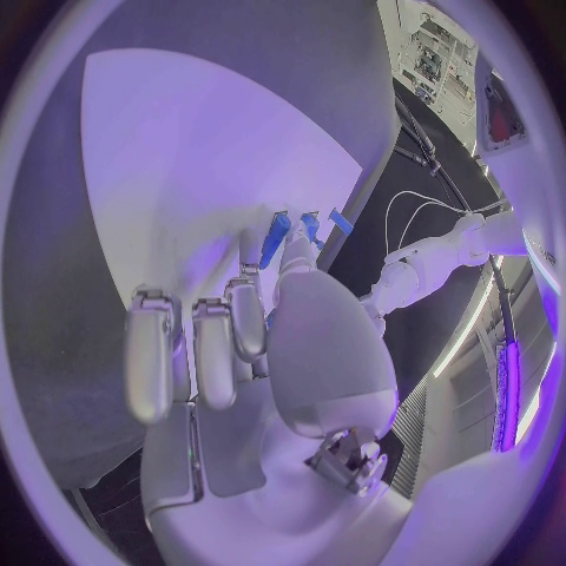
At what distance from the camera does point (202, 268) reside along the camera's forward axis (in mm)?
110

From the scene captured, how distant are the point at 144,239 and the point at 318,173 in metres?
0.170

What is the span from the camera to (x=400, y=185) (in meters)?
0.512

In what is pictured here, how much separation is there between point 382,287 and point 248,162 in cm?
35.7

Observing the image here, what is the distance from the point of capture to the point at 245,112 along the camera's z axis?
0.216 feet

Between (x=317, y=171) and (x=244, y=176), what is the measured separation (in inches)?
3.96

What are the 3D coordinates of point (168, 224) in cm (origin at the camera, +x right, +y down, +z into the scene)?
(-5.7, -2.4, 7.0)

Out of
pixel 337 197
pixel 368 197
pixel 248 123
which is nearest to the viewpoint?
pixel 248 123

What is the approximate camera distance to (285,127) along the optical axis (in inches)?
3.59

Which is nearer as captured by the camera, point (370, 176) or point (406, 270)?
point (406, 270)

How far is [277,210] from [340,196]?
17.7 centimetres

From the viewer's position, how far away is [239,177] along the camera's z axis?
0.295 feet

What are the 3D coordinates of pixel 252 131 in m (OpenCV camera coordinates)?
(-0.014, -0.070, 0.076)

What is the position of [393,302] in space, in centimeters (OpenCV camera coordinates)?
(27.0, 3.8, 31.2)

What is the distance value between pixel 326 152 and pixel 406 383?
50.71 inches

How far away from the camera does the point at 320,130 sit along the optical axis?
0.389ft

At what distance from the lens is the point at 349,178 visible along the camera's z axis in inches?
9.79

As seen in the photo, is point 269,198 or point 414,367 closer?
point 269,198

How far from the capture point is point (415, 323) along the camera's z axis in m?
0.759

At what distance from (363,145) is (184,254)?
30.3cm

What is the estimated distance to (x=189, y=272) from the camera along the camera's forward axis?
0.102m

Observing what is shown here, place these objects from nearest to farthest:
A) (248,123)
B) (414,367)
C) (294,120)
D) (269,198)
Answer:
(248,123)
(294,120)
(269,198)
(414,367)

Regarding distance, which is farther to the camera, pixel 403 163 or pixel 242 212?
pixel 403 163
